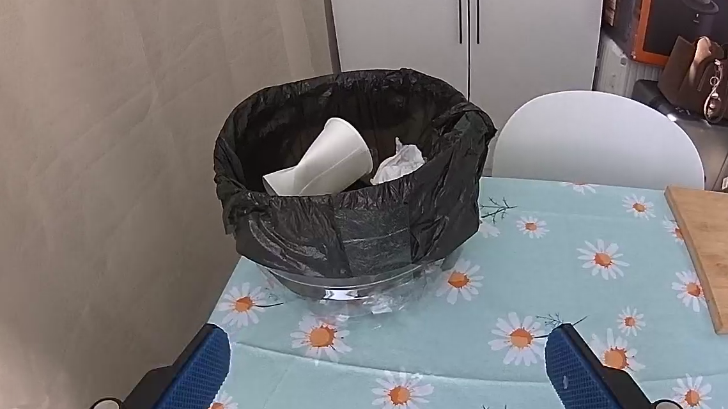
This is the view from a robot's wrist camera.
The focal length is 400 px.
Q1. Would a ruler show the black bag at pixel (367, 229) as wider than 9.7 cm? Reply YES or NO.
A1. YES

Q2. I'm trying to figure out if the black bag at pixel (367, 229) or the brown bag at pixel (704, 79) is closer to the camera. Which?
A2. Looks like the black bag.

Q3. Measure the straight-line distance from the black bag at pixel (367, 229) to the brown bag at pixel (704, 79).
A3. My estimate is 110 cm.

